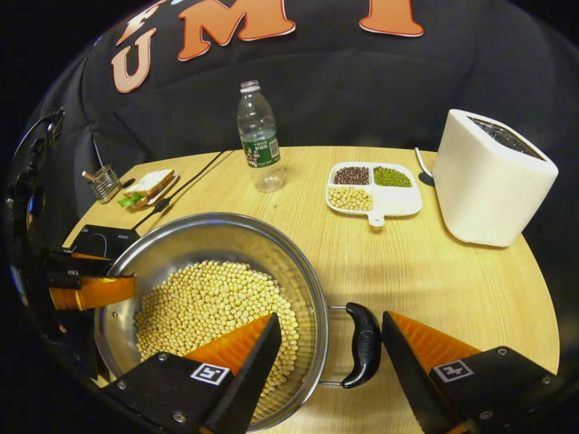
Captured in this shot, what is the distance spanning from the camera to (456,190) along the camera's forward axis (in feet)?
0.802

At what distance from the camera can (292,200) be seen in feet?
1.276

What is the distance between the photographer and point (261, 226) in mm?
217

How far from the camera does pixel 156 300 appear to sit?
0.789 ft

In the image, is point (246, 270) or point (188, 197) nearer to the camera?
point (246, 270)

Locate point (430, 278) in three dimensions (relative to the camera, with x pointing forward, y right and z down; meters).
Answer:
(0.223, 0.167, 0.080)

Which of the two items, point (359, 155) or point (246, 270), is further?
point (359, 155)

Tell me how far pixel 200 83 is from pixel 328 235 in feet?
2.031

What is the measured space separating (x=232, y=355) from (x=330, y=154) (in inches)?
20.04

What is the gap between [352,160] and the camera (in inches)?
18.76

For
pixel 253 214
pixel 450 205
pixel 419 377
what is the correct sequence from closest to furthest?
pixel 419 377 < pixel 450 205 < pixel 253 214

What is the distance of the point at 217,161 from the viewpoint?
0.598 metres

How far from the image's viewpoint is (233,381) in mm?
67

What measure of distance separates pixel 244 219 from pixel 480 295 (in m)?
0.293

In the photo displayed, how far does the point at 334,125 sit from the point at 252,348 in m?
0.600

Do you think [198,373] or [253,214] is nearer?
[198,373]

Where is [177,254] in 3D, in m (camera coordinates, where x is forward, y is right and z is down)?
(0.265, -0.147, 0.050)

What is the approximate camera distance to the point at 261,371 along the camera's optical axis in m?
0.091

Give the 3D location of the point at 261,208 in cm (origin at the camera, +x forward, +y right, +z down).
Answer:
(38.6, -4.8, -1.7)

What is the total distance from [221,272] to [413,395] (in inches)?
9.61

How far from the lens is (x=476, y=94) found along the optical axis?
34.6cm

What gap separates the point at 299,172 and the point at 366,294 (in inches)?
12.64

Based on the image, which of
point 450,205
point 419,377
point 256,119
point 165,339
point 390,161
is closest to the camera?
point 419,377
